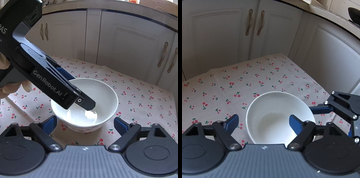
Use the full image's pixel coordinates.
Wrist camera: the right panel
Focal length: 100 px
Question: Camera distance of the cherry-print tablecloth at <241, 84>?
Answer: Roughly 9.6 inches

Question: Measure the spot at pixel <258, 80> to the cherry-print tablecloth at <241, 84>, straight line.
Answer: Roughly 2.0 inches

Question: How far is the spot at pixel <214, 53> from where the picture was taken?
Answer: Roughly 16.1 inches

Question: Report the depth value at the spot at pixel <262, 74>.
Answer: Roughly 11.4 inches

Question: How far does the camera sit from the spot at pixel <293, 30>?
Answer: Roughly 25.0 inches

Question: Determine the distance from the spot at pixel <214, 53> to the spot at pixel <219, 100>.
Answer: Roughly 12.8 inches

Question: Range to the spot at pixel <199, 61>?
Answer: Roughly 14.7 inches

